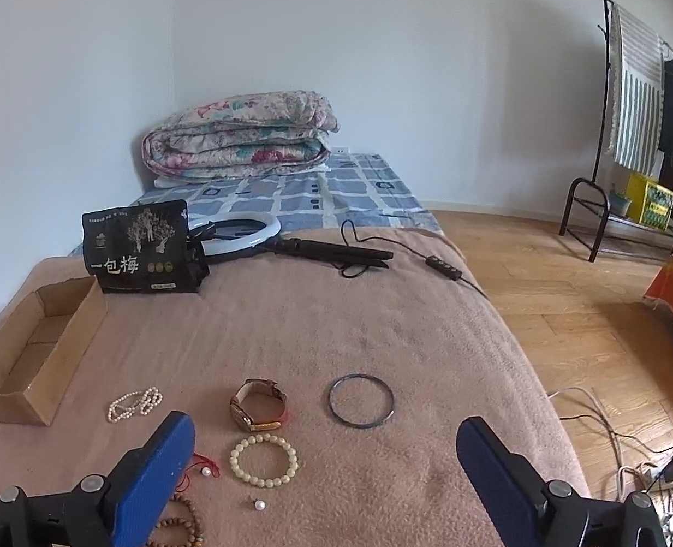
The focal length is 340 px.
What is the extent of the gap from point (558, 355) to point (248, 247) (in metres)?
0.902

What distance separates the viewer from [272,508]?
0.737ft

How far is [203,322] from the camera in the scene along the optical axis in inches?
17.38

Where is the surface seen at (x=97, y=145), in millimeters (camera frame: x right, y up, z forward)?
(-773, 458, 850)

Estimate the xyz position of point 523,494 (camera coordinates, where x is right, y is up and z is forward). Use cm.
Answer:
(4.6, -5.1, 5.9)

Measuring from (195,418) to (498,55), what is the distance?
198.4 centimetres

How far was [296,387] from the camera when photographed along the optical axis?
343 mm

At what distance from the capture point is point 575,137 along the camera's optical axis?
5.085ft

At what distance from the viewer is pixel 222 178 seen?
1.194 meters

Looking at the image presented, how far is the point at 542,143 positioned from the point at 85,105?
2.158 meters

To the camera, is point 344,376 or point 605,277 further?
point 605,277

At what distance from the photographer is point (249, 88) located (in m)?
1.449

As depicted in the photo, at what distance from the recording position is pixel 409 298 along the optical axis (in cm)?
49.1

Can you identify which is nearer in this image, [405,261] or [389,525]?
[389,525]

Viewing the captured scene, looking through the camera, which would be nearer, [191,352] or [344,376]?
[344,376]

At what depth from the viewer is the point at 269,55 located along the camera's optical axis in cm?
137.2

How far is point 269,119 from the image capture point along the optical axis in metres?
1.083

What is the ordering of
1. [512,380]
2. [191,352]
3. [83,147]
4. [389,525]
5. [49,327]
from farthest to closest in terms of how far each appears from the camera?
[83,147], [49,327], [191,352], [512,380], [389,525]

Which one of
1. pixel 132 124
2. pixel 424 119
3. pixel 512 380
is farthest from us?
pixel 424 119

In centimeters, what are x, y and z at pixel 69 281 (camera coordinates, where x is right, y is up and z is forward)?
(-44.9, 0.3, 43.6)

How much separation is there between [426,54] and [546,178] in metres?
1.008

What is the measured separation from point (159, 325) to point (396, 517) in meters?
0.398

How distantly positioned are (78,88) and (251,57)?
2.965 feet
